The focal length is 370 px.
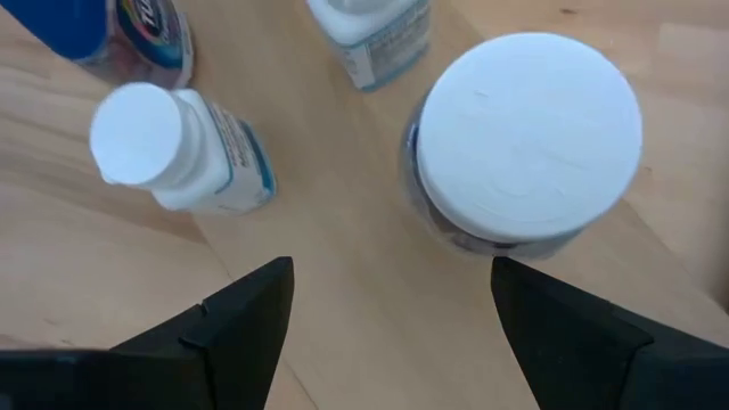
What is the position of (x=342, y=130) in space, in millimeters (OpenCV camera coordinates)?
(-11, -44, 212)

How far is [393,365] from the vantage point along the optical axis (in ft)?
0.652

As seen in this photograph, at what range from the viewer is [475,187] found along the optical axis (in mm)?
86

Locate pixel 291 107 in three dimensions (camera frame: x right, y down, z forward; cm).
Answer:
(-4.1, -5.8, 21.8)

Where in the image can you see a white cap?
(526, 134)

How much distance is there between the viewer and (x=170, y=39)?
19.9 centimetres

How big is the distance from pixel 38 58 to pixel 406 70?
31.1cm

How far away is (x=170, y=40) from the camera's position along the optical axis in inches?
7.83

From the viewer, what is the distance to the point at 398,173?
20.5cm

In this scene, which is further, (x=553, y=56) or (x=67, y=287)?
(x=67, y=287)

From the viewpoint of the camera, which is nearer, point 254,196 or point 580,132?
point 580,132

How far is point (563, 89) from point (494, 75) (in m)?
0.015

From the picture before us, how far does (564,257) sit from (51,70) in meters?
0.399

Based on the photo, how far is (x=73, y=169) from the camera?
29.2 cm

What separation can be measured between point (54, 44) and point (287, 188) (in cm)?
12.2

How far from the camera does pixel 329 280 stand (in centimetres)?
20.7

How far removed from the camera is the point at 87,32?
0.517 ft
